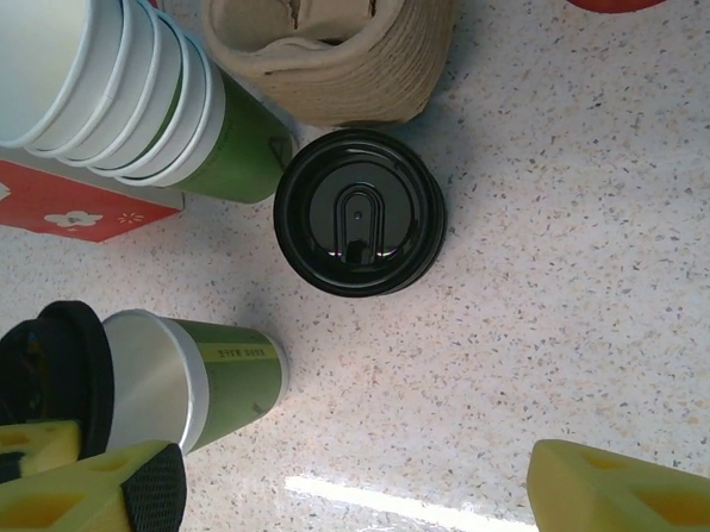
If a detector's box for the paper cup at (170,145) landed squarely on the black lid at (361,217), is the box displaced to the left or right of where it belongs? right
In a horizontally flipped copy of this image, which side of the paper cup would the black lid be on, left or right? left
